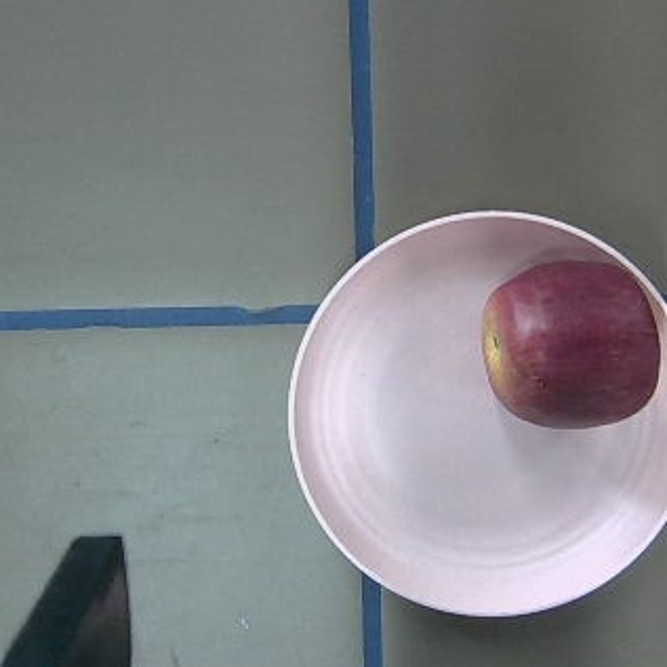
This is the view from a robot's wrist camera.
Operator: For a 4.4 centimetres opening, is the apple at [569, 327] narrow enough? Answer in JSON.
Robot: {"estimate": false}
